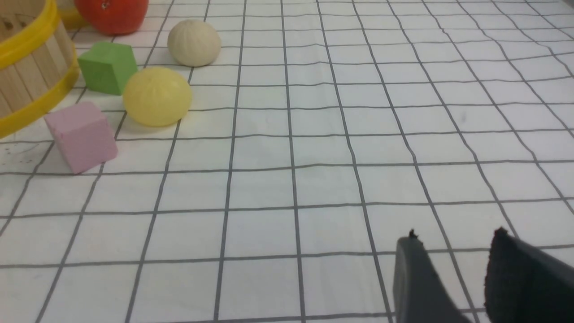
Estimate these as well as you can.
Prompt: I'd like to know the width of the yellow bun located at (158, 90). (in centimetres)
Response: about 5.4 centimeters

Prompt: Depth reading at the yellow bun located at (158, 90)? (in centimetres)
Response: about 32.6 centimeters

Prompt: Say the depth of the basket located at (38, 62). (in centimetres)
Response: about 34.1 centimeters

